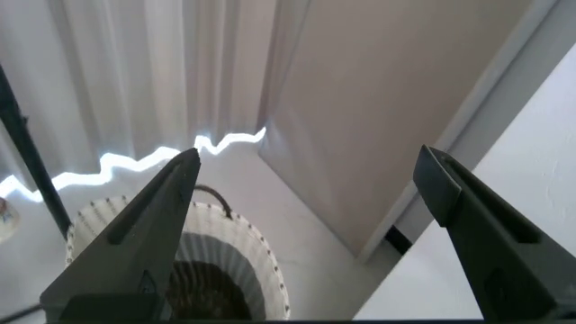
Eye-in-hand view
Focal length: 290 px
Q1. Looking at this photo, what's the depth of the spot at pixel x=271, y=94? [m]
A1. It's about 1.36 metres away.

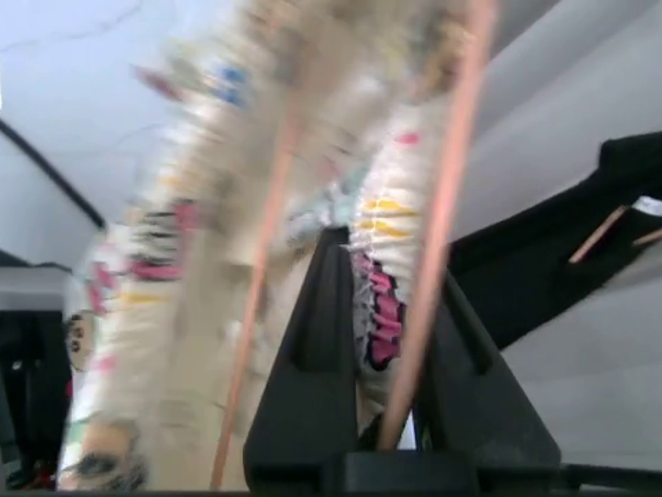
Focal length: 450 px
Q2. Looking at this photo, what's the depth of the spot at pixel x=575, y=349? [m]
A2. It's about 0.96 metres away.

